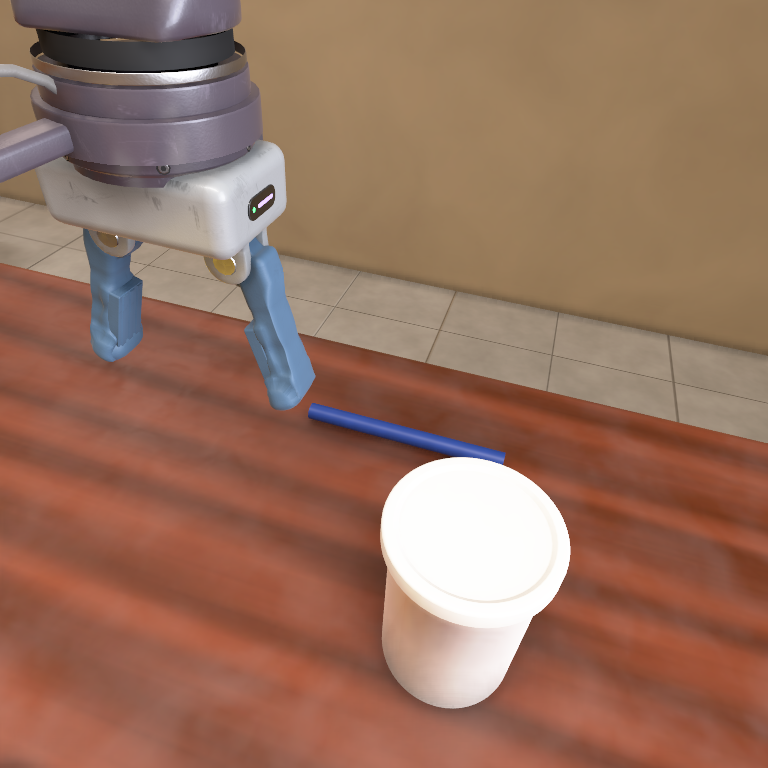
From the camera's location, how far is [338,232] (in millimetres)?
1982

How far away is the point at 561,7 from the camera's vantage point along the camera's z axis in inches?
55.36

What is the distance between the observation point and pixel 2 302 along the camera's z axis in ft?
1.663

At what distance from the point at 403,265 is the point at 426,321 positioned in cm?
26.9

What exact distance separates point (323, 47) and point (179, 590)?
169.9 centimetres

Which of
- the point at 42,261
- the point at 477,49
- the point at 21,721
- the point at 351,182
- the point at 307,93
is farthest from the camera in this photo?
the point at 42,261

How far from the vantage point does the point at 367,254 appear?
6.564 ft

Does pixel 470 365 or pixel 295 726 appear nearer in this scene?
pixel 295 726

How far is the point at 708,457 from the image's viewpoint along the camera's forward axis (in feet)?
1.338

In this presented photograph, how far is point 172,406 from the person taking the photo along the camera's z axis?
41.8 cm

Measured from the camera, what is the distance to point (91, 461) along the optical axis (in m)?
0.375

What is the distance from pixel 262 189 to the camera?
0.196 metres

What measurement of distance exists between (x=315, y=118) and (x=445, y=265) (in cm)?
61.5

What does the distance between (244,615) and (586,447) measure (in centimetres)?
25.5

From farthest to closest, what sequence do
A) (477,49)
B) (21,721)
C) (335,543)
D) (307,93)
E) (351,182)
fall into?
(351,182), (307,93), (477,49), (335,543), (21,721)

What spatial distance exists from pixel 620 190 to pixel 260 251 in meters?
1.660

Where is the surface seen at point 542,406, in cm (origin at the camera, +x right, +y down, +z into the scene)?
(12.2, 1.7, 44.0)

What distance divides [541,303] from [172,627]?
1.783m

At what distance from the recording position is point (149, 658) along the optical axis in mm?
283

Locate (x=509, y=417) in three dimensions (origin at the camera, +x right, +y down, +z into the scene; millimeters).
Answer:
(94, 25, 429)

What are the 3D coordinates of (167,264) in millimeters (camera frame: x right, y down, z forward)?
(-762, -421, 2016)

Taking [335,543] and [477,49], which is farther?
[477,49]

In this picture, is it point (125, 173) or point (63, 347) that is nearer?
point (125, 173)
